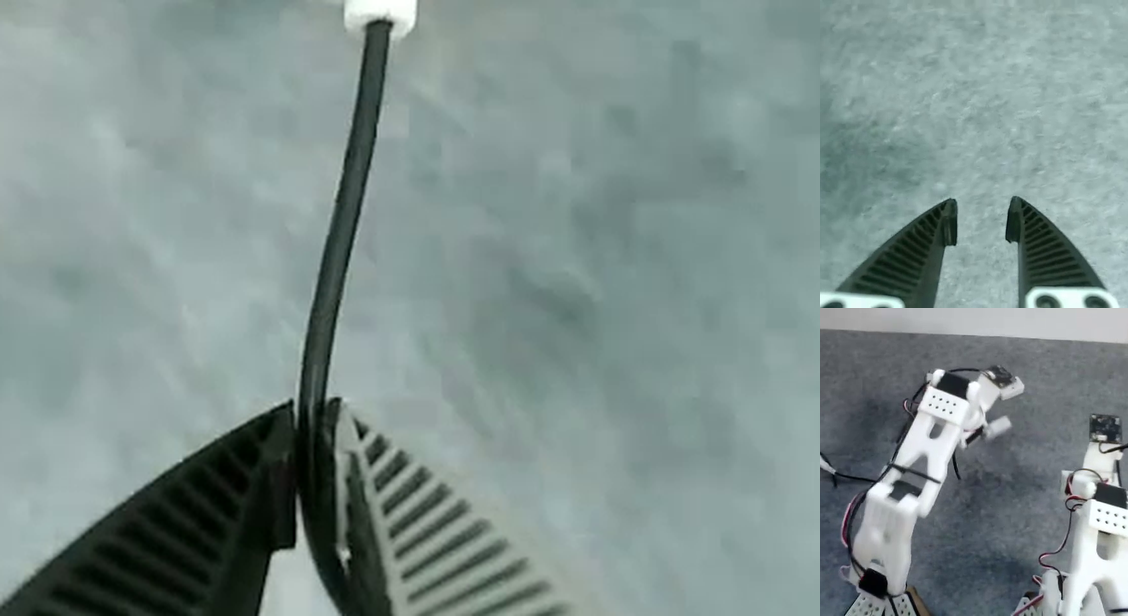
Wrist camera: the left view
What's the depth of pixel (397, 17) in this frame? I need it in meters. It's roughly 0.125 m from the lens.
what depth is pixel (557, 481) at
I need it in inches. Looks like 7.9 in.
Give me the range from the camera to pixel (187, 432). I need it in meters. Its depth is about 0.193 m.
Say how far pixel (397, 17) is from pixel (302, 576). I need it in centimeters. I'd say 13.3 cm.
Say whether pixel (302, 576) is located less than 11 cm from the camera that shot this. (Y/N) N
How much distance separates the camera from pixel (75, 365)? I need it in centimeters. Approximately 18.7 cm.
